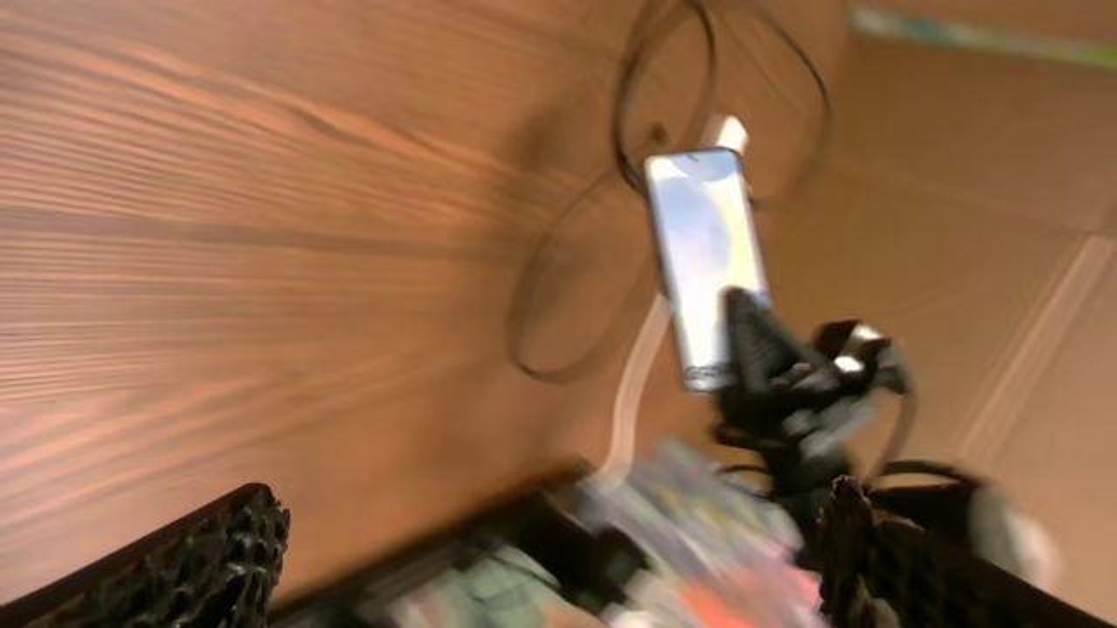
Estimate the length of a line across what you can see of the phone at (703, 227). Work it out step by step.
Real span ≈ 13.8 cm
Edge pixels: (688, 152), (730, 357)
Apparent span = sqrt((730 - 688)^2 + (357 - 152)^2) = 209 px
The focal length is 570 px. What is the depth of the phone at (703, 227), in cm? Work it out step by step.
Depth = focal length * real span / apparent span = 570 * 13.8 / 209 = 37.6 cm
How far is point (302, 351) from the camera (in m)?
0.360
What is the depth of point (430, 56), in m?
0.344
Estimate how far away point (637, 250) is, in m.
0.665
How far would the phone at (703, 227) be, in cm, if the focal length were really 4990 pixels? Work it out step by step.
Depth = focal length * real span / apparent span = 4990 * 13.8 / 209 = 329.5 cm
